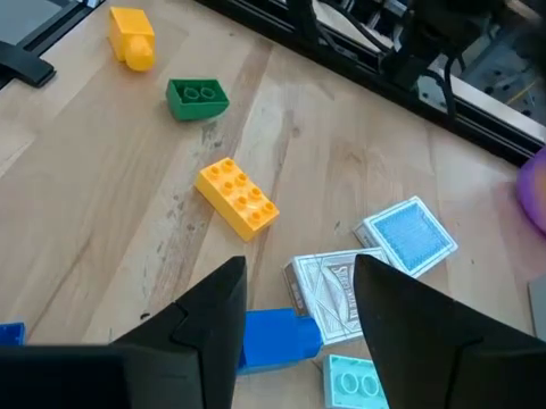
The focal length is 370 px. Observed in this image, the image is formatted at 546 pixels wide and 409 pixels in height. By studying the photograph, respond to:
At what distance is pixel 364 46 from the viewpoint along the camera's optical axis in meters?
0.520

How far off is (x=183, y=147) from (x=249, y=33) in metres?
0.225

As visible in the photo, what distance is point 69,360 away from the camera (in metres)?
0.034

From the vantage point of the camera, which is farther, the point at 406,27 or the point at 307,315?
the point at 406,27

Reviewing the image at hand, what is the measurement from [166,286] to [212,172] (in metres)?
0.094

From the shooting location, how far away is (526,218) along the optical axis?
1.579ft

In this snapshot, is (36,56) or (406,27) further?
(406,27)

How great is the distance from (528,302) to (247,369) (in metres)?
0.332

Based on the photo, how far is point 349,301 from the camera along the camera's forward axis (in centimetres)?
27.1

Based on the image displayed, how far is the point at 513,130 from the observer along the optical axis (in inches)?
22.74

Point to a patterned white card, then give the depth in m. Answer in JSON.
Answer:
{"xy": [328, 289], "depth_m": 0.269}

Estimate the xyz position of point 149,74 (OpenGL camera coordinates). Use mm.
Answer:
(-117, 124, -346)

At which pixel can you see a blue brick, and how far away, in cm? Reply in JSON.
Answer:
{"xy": [279, 339], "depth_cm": 22.0}

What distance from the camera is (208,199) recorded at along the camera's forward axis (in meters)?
0.290

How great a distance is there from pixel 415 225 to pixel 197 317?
319 mm

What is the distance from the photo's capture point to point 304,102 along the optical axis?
423 millimetres

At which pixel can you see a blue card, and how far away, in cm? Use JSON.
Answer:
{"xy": [412, 236], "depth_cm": 33.9}

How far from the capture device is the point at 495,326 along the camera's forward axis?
0.064 metres

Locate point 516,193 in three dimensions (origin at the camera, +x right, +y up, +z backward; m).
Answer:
(0.328, 0.015, -0.500)

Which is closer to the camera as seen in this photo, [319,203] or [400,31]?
[319,203]
